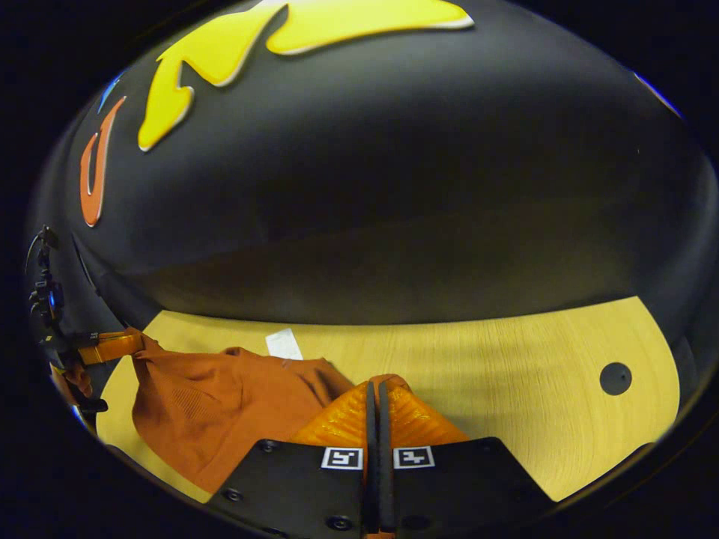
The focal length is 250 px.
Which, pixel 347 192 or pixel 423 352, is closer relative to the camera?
pixel 347 192

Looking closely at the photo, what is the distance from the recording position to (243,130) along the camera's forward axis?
140 millimetres

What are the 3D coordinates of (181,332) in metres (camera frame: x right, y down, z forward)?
(-0.409, 0.157, 0.418)

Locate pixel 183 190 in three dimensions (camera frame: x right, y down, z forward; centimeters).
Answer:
(-18.1, -9.1, 18.2)

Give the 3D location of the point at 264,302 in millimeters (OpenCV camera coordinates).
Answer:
(-133, 52, 315)

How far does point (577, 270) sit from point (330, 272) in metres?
0.276

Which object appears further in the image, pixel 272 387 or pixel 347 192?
pixel 272 387

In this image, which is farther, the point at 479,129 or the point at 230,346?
the point at 230,346

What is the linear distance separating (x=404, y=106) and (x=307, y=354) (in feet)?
1.085

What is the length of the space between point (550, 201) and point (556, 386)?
0.713 ft

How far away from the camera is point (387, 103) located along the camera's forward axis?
0.385 feet

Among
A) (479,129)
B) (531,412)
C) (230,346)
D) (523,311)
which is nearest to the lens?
(479,129)

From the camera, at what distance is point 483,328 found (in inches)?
10.72

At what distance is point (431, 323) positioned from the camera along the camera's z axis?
0.984 ft

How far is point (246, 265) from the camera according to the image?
250mm

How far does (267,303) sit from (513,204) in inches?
12.49

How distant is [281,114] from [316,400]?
0.987ft

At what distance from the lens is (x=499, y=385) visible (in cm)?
19.7

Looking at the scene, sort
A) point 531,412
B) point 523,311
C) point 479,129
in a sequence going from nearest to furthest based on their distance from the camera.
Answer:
point 479,129 → point 531,412 → point 523,311

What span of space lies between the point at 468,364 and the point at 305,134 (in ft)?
0.975

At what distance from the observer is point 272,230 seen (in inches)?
8.13

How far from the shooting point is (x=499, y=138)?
0.119m

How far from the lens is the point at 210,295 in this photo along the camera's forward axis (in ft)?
1.076
